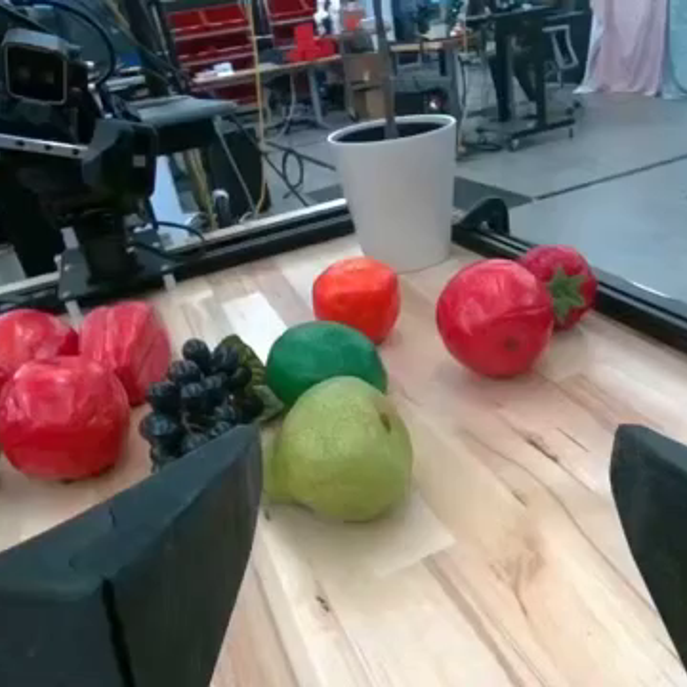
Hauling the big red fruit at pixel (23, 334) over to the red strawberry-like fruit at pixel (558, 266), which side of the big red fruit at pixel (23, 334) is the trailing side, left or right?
Left
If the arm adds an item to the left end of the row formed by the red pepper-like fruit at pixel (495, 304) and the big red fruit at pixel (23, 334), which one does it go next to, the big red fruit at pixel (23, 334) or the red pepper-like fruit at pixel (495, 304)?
The big red fruit
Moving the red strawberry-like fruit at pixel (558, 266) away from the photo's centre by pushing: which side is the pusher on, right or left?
Left
